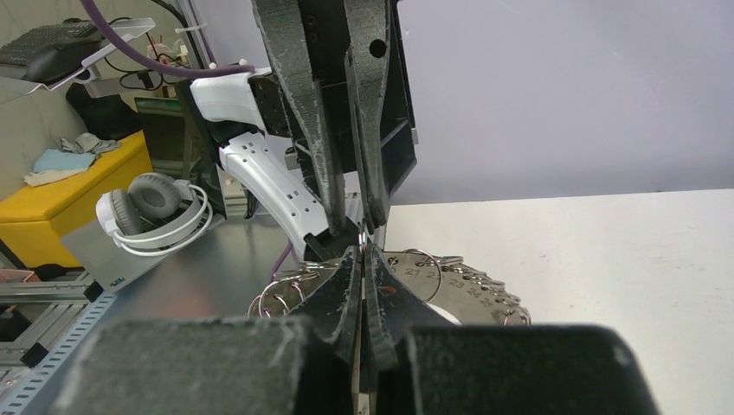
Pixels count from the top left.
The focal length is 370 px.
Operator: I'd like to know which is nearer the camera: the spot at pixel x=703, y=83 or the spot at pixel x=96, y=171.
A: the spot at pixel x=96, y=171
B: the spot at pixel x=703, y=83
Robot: B
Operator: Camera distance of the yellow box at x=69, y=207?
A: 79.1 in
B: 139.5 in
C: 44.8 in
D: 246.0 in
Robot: A
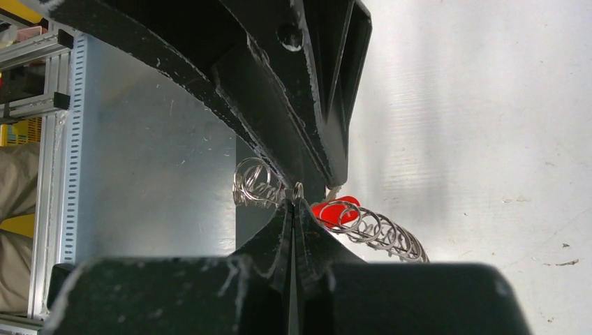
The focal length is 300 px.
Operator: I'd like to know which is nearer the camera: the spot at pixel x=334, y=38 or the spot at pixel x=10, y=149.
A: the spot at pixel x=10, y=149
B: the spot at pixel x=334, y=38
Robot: B
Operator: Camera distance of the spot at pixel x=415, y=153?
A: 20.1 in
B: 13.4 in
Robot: B
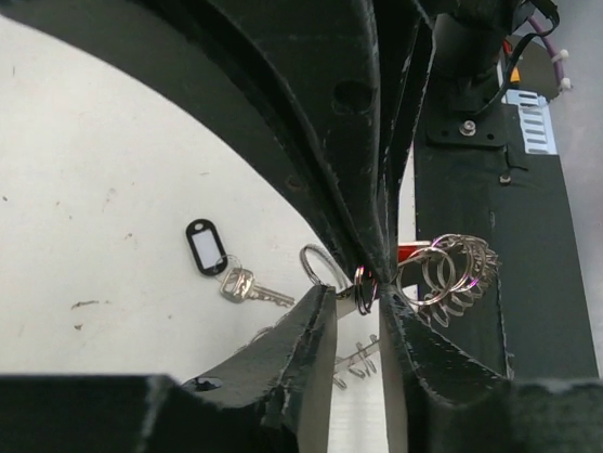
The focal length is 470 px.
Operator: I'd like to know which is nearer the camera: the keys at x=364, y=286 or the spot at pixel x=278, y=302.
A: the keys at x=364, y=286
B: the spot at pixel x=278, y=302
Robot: A
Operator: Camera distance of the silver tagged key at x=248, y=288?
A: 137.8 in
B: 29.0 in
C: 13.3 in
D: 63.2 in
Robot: C
